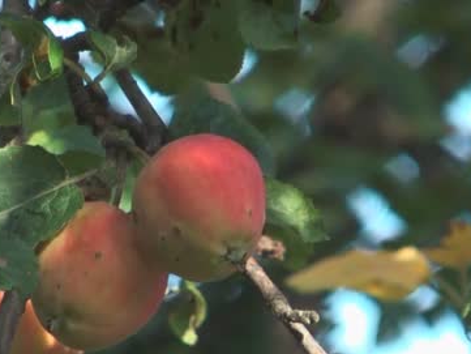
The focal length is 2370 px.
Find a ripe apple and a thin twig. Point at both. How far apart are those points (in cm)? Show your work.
Ripe apple: pixel (200, 207), depth ≈ 88.5 cm
Thin twig: pixel (302, 333), depth ≈ 87.9 cm
Offset across the image ≈ 6.0 cm
Depth offset = 88.5 - 87.9 = 0.6 cm
Distance = sqrt(offset across the image^2 + depth offset^2) = sqrt(6.0^2 + 0.6^2) = 6.0 cm
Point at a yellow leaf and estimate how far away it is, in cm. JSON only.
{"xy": [367, 273], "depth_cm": 110.4}
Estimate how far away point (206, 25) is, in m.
0.981
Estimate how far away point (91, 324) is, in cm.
90.6
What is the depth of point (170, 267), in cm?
89.7
